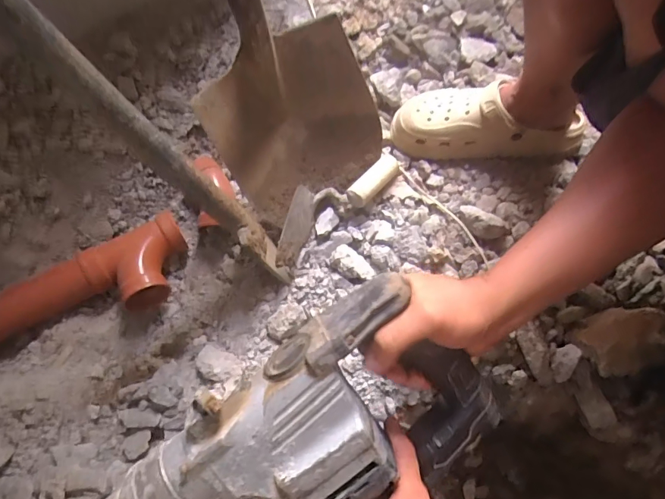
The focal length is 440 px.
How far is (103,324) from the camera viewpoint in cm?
60.6

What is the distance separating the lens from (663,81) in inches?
14.50

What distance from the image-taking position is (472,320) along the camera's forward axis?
33.3 centimetres

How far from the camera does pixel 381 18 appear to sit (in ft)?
2.648

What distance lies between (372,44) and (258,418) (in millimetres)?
696

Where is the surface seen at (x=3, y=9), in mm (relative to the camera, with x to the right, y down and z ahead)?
(-212, -155, 280)

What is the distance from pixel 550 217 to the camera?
1.230 feet

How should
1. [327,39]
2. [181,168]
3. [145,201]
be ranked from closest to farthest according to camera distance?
[181,168], [327,39], [145,201]

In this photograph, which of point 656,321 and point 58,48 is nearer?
point 58,48

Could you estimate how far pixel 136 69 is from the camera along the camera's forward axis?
0.731m

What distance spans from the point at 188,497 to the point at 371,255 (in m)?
0.373

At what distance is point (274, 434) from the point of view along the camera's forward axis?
324mm

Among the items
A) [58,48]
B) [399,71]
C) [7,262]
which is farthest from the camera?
[399,71]

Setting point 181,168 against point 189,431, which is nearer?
point 189,431

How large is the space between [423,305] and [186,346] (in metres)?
0.393

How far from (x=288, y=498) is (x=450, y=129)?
20.91 inches

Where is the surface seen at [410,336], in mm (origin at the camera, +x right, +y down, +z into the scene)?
(57, 63, 319)

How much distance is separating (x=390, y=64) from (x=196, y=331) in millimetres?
572

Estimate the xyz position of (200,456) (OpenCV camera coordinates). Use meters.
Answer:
(-0.095, 0.149, 0.314)

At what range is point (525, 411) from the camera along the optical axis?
60.1cm

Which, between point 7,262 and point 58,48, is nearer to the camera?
point 58,48

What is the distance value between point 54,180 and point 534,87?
682mm

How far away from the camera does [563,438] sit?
63.2 cm
